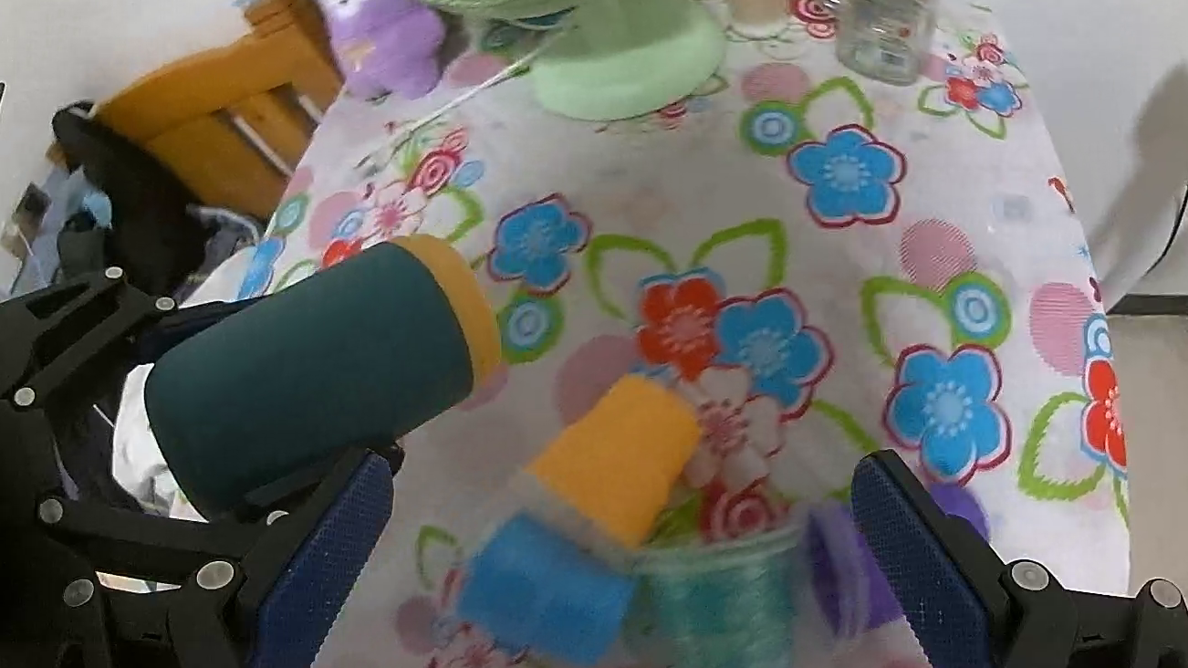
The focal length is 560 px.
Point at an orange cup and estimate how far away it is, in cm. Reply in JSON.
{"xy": [620, 457], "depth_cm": 24.8}
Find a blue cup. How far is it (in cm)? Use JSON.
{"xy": [547, 599], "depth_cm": 22.2}
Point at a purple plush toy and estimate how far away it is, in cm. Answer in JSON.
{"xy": [379, 24], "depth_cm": 45.5}
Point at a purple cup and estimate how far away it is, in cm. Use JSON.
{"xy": [839, 571], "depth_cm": 18.7}
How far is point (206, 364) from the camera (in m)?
0.117
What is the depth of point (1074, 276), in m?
0.281
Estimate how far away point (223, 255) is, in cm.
85.0
